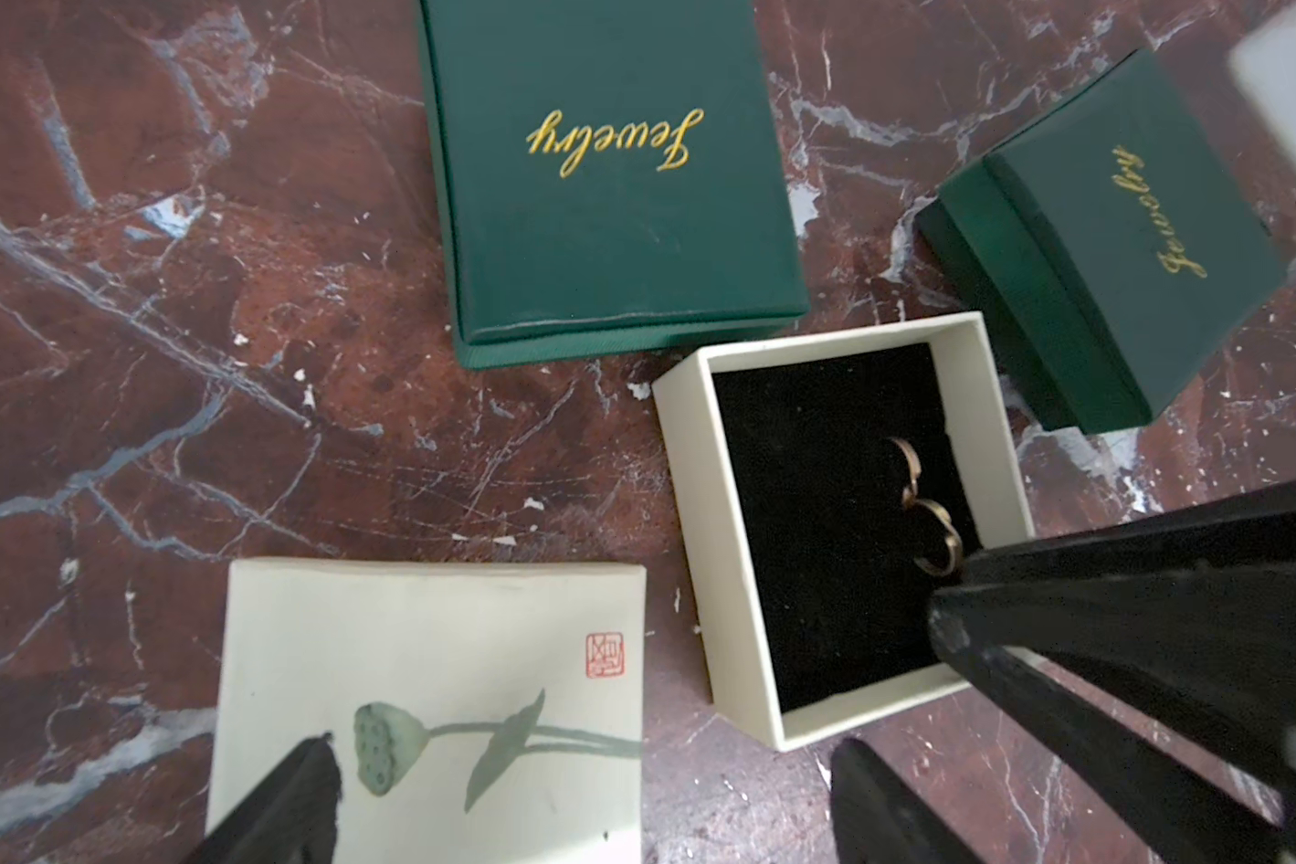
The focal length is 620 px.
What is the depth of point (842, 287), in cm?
19.6
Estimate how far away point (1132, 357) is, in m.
0.171
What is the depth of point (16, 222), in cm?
14.0
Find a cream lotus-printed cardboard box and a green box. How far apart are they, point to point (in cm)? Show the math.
Cream lotus-printed cardboard box: at (468, 674), depth ≈ 12.9 cm
Green box: at (1096, 233), depth ≈ 17.5 cm
Gap in the image plane ≈ 19.7 cm
Depth gap = 17.5 - 12.9 = 4.6 cm
Distance = sqrt(gap in the image plane^2 + depth gap^2) = sqrt(19.7^2 + 4.6^2) = 20.2 cm
